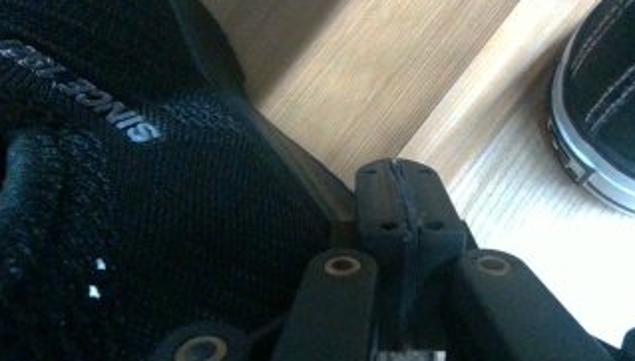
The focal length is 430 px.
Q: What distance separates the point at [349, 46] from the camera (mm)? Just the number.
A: 166
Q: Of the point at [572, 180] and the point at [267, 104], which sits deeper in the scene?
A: point at [267, 104]
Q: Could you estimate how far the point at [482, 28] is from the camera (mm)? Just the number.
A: 147
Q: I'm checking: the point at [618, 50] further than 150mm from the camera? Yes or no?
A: no
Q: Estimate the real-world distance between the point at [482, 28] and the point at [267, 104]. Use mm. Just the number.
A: 85
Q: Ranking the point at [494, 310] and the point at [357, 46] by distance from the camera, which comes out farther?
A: point at [357, 46]
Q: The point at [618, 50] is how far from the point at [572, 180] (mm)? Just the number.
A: 48
